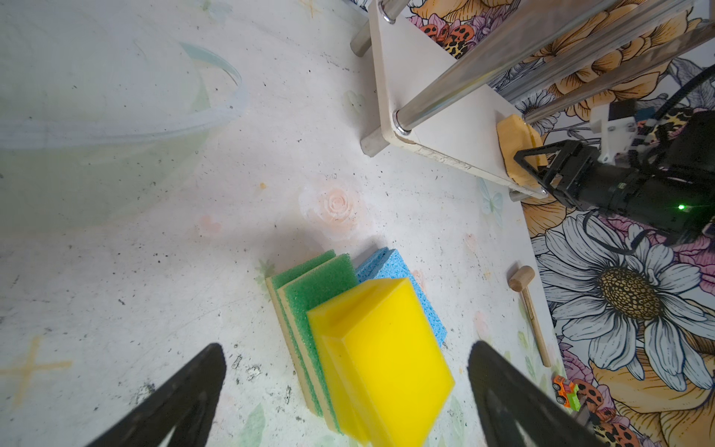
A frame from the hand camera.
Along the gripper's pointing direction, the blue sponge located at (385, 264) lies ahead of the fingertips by 162 mm.
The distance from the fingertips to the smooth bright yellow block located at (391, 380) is 82 mm.
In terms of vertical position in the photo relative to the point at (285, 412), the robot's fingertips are further up.
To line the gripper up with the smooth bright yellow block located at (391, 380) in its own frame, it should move 28 mm right and 69 mm down.
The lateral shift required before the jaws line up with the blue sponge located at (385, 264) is 43 mm right.
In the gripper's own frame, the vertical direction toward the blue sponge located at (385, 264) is down.
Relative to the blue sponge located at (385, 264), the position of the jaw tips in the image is lower.
